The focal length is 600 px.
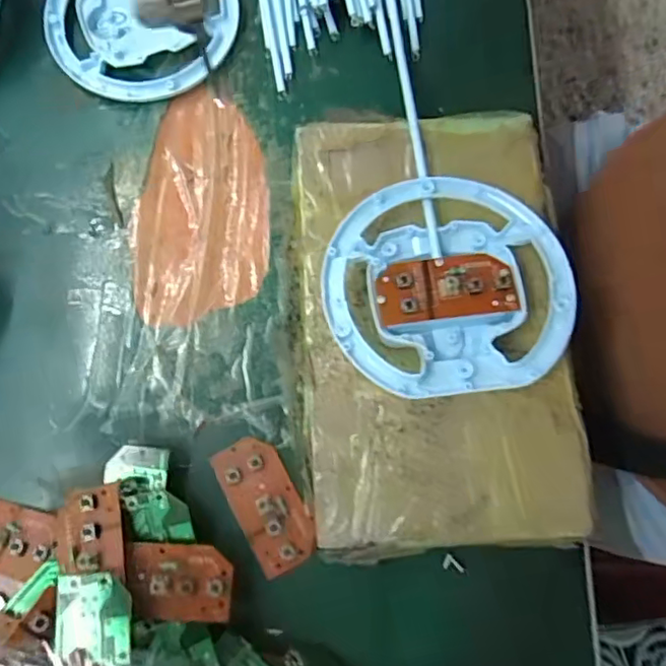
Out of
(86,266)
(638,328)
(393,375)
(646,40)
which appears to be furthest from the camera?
(646,40)

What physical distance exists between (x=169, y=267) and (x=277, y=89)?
0.117 m

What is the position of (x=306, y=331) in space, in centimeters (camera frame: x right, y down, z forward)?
(-1.2, -0.1, 27.7)

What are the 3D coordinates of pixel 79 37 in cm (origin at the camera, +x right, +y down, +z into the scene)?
(-14.1, -16.5, 33.1)

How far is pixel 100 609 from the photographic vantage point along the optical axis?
23.3 cm

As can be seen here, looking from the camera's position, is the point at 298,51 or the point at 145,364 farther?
the point at 298,51

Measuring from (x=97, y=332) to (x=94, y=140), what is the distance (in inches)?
4.28

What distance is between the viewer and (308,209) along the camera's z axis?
29.2 cm

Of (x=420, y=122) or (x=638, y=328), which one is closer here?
(x=420, y=122)

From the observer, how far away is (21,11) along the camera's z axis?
1.163 ft

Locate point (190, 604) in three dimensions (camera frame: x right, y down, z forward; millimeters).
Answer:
(-60, 114, 253)

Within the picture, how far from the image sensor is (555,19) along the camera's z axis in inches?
48.72

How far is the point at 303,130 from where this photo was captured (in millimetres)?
302

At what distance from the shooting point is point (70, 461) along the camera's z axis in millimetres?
284

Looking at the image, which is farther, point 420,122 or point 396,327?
point 420,122

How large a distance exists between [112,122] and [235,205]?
86 mm

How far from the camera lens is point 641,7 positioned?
1.249 m

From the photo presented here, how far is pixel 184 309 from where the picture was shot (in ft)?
0.993

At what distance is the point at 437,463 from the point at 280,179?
16.7 cm

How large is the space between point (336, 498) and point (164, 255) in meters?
0.151

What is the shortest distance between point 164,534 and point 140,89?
232mm

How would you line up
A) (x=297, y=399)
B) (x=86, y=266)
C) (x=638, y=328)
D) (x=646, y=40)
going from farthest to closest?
(x=646, y=40) → (x=638, y=328) → (x=86, y=266) → (x=297, y=399)

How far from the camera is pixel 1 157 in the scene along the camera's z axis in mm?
322
